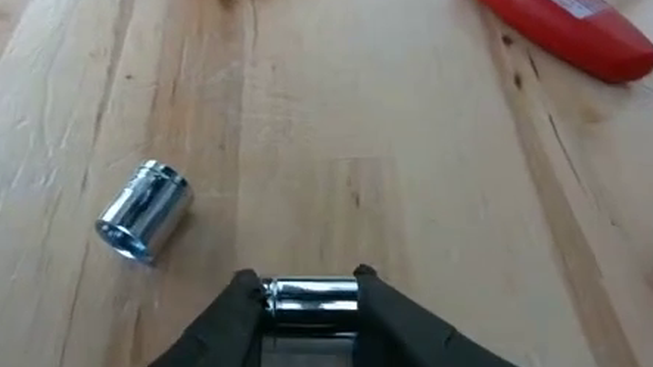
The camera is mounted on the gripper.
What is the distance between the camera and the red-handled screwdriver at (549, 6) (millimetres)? about 151 millimetres
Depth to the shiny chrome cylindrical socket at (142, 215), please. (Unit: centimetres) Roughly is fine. about 11 centimetres
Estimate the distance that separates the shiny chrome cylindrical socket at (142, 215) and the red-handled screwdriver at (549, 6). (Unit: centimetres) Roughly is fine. about 14 centimetres
